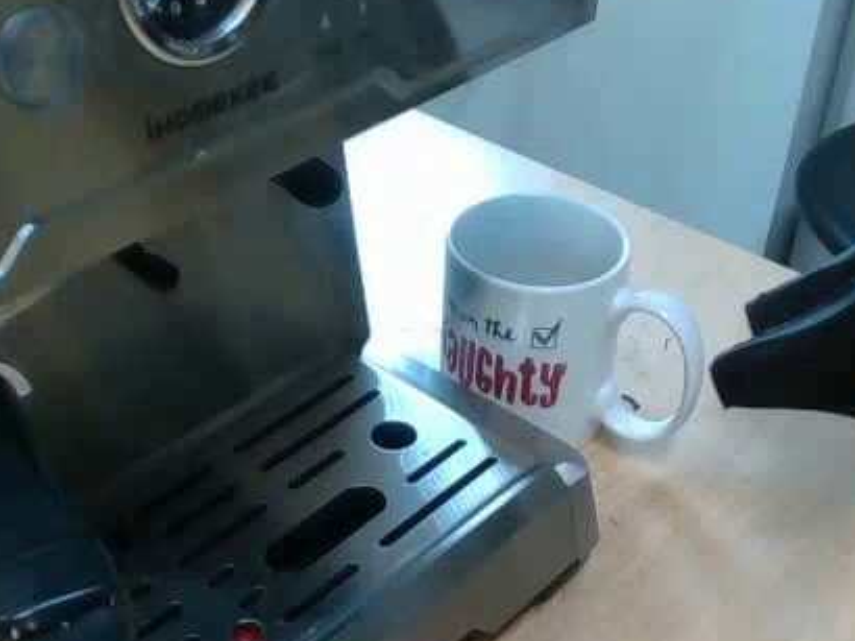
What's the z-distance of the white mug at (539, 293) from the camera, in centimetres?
~51.4 centimetres
